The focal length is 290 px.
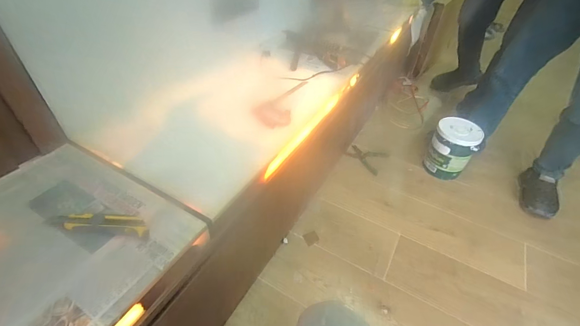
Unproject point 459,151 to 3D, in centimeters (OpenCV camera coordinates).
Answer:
(68.0, -4.6, 118.4)

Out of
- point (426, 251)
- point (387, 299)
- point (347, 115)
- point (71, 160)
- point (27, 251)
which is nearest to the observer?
point (27, 251)

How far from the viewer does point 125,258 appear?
46.6 centimetres

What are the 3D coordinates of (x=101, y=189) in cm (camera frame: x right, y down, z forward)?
(-36.8, 5.2, 57.6)

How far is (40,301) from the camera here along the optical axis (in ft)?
1.38

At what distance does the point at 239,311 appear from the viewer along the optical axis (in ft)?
2.82

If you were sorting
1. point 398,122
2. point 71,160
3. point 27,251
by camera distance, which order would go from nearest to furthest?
1. point 27,251
2. point 71,160
3. point 398,122

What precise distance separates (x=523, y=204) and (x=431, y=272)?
0.54m

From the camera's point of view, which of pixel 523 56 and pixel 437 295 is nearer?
pixel 437 295

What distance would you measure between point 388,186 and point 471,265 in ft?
1.35

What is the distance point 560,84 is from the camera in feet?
5.44

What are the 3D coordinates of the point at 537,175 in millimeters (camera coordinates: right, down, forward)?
(1008, 50, 1199)

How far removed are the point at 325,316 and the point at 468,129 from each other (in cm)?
114.4

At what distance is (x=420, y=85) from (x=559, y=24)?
103.0 centimetres

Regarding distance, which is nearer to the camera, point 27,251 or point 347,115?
point 27,251

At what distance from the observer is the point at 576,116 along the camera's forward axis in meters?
0.96

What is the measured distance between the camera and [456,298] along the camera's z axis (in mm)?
921

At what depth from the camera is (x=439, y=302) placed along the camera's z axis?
904mm

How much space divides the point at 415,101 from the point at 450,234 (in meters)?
0.92

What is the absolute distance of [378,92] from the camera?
5.399 feet

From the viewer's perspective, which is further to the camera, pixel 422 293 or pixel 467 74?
pixel 467 74

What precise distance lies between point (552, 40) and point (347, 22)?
0.73 metres

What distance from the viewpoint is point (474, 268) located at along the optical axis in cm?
100.5
